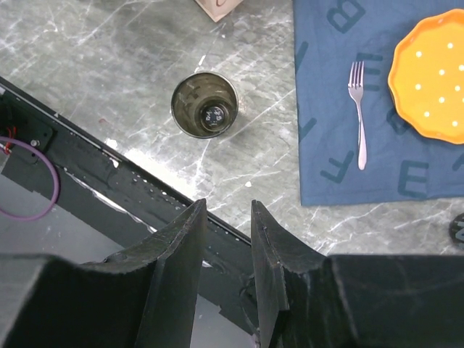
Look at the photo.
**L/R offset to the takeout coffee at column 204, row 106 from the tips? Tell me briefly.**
Should be 5.0 cm to the left.

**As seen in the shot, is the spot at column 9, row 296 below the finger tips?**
Yep.

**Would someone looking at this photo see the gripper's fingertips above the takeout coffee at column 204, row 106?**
Nope.

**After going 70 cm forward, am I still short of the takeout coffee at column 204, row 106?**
nope

